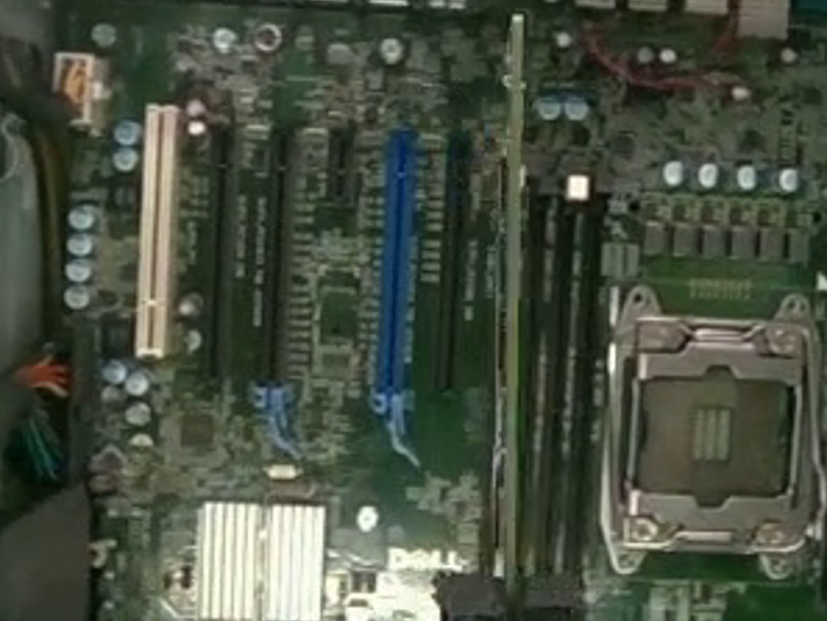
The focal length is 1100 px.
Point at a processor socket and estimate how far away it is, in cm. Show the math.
Position in the image: (714, 427)
Edges: (712, 321), (712, 552)
Span in the image = 552 - 321 = 231 px
Real span ~ 8.3 cm
Distance = focal length * real span / span in the image = 1100 * 8.3 / 231 = 39.5 cm
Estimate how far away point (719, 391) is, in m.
0.39
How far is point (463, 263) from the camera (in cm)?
38.7
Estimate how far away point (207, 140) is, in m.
0.38
